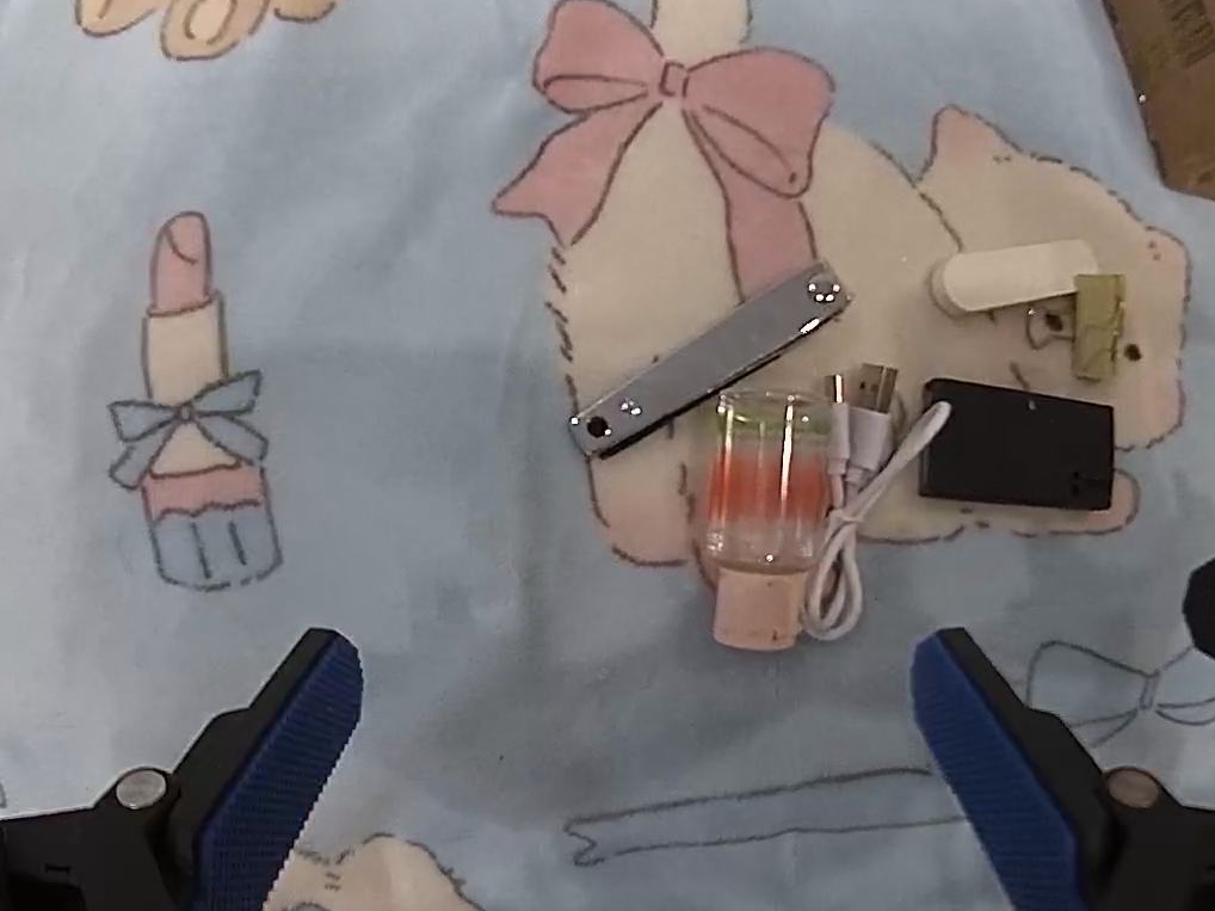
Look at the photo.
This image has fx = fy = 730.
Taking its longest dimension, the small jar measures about 65 mm.
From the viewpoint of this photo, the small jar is 176 mm away.
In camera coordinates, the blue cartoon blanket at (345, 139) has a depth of 176 mm.
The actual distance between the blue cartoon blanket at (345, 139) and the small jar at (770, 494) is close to 146 mm.
